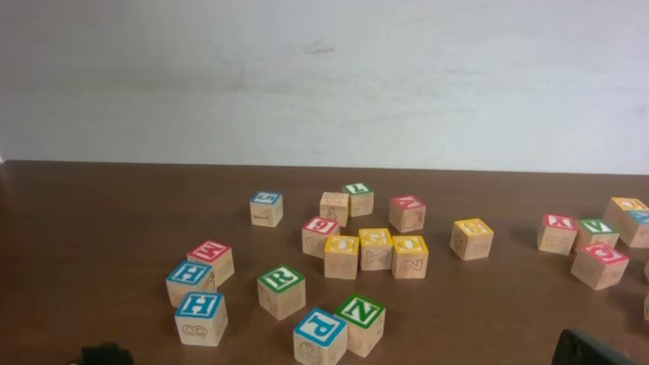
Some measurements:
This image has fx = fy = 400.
If a gradient fades the image to black at its top edge, which of the red-faced cube located at column 599, row 262 or the blue-faced cube located at column 322, row 329 would be dimmed more? the red-faced cube
If I drag the red-faced cube located at column 599, row 262 straight away from the blue-faced cube located at column 322, row 329, which way does it move in the image, left or right? right
If the red-faced cube located at column 599, row 262 were moved slightly leftward in the frame, would it get farther from the blue-faced cube located at column 322, row 329 in the image? no
